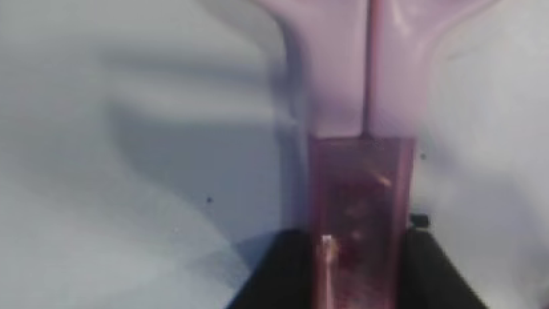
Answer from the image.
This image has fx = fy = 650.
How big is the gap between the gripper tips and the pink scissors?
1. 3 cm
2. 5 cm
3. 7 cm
2
